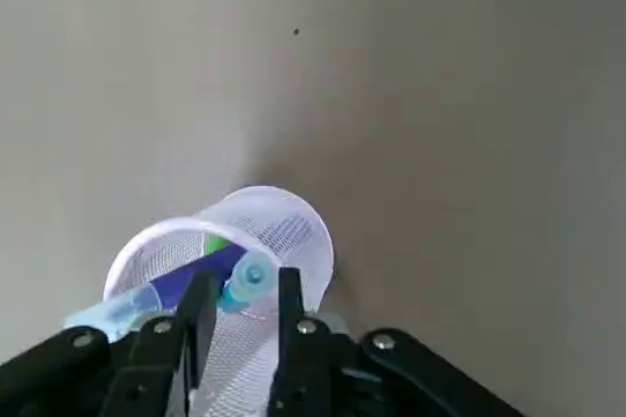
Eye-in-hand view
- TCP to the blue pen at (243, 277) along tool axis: 2 centimeters
